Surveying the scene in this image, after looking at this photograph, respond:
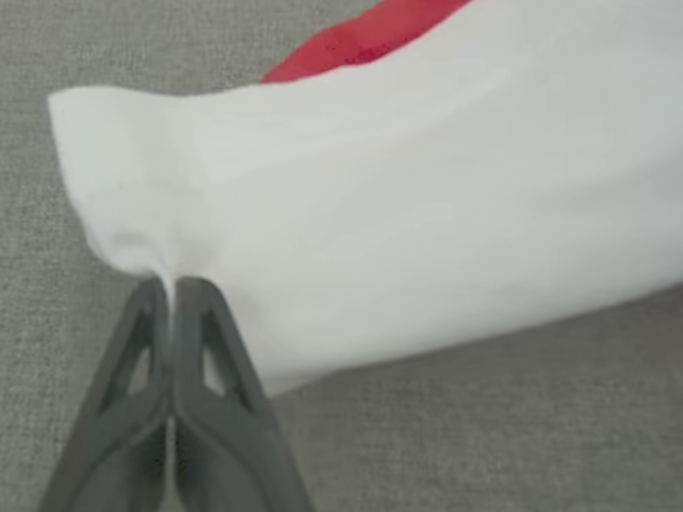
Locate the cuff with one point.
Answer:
(127, 185)

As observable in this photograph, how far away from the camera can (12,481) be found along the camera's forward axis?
0.12 metres

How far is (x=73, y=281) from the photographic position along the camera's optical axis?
0.489 ft

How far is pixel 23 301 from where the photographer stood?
144 mm

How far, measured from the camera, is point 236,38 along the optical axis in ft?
0.67

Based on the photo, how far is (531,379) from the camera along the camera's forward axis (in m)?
0.15

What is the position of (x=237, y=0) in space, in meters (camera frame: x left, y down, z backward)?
(0.030, -0.076, -0.215)

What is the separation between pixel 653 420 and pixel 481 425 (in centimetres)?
3.1

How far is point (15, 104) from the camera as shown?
0.582 ft

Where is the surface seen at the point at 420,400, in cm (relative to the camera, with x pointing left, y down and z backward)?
(-1.4, 2.7, -14.5)

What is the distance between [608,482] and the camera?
142 millimetres

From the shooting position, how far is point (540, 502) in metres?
0.14
